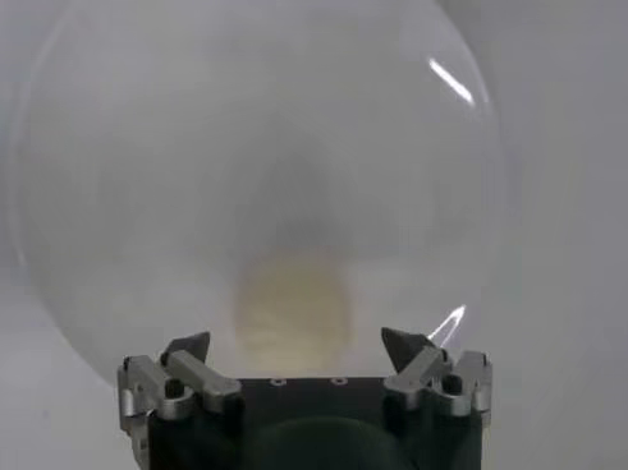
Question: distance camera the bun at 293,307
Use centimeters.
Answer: Around 29.3 cm.

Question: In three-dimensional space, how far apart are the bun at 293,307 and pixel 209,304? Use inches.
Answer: Around 2.3 in.

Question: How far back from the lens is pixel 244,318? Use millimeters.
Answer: Around 283 mm.

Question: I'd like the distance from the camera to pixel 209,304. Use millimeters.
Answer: Around 275 mm.

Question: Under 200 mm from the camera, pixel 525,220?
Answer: No.

